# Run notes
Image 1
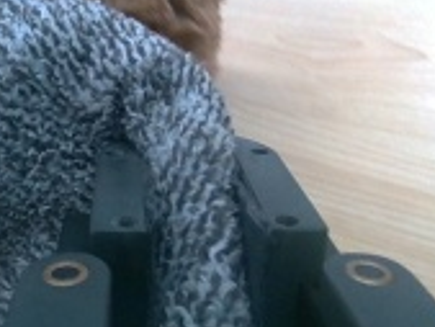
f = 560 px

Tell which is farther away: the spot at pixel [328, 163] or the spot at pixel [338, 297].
the spot at pixel [328, 163]
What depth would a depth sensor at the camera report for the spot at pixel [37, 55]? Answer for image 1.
approx. 4 inches
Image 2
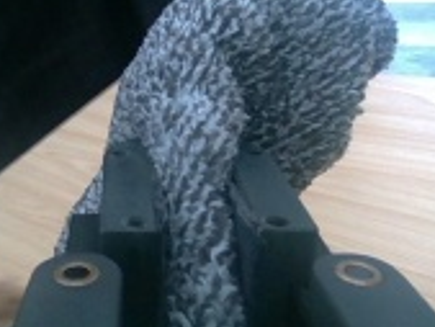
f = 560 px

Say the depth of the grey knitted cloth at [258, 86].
approx. 4 inches
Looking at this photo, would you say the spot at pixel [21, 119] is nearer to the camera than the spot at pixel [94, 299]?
nope
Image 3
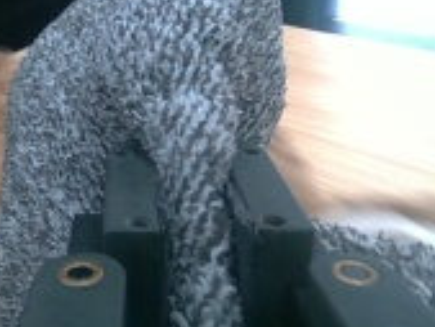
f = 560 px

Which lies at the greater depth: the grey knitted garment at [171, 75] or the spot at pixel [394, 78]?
the spot at pixel [394, 78]
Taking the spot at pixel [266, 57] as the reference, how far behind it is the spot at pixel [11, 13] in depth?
approx. 45 inches
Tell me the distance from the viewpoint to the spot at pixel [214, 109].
approx. 4 inches
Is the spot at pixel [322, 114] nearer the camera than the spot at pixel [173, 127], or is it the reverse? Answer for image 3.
the spot at pixel [173, 127]
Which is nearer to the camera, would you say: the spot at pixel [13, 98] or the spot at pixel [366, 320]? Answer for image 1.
the spot at pixel [366, 320]
